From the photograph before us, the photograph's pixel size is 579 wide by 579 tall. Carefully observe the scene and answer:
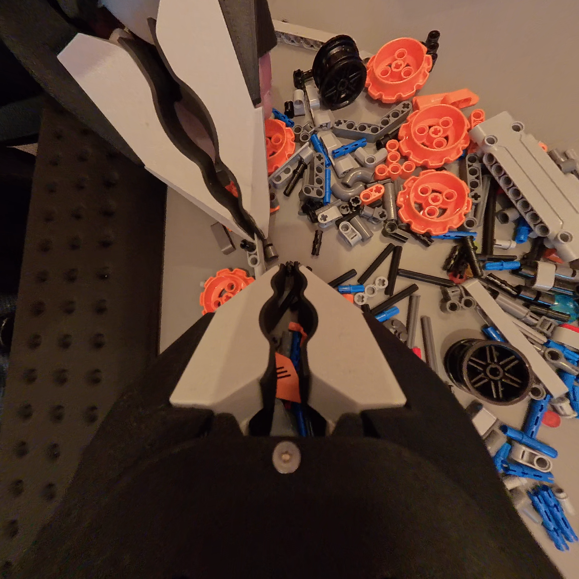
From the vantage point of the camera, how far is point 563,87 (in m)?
0.150

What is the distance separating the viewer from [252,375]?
7.0cm

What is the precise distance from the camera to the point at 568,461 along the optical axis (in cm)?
12.4

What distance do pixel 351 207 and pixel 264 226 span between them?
5.9 centimetres

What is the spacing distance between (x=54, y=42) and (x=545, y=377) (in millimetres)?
255

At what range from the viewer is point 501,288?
5.37 inches

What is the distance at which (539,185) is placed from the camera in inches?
5.13

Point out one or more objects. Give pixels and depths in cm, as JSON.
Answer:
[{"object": "bent dark grey tube", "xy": [348, 192], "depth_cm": 15.4}, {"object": "long light grey panel", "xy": [526, 185], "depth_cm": 13.1}]

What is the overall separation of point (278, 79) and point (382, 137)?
9.5 cm

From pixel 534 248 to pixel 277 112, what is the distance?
0.183 meters

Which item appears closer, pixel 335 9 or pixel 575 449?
pixel 575 449

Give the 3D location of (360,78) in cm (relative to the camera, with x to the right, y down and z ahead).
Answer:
(4.5, -13.3, 15.4)

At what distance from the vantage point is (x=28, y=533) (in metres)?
0.140

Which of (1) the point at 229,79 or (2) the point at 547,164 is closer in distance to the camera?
(1) the point at 229,79

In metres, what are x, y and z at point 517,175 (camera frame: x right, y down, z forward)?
(0.124, -0.062, 0.132)

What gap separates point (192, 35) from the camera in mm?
85

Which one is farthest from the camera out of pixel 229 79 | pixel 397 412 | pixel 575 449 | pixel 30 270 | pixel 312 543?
pixel 30 270

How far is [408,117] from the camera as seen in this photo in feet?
0.503
